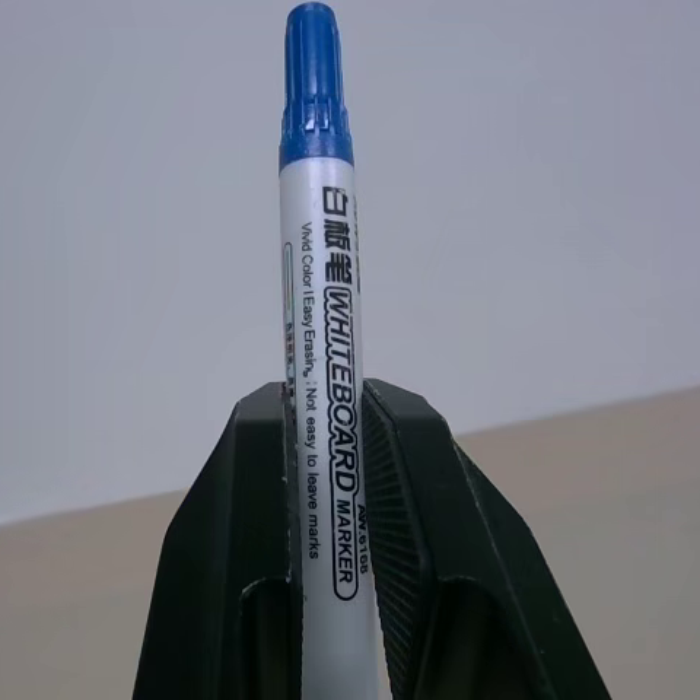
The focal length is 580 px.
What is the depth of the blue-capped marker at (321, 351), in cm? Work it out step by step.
True span ≈ 1.2 cm
Endpoints: (287, 353), (359, 350)
Apparent span = √((359 − 287)² + (353 − 350)²) = 72 px
Depth = focal length × true span / apparent span = 580 × 1.2 / 72 = 9.7 cm
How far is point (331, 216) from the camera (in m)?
0.099
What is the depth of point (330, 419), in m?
0.091
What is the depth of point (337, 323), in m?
0.096
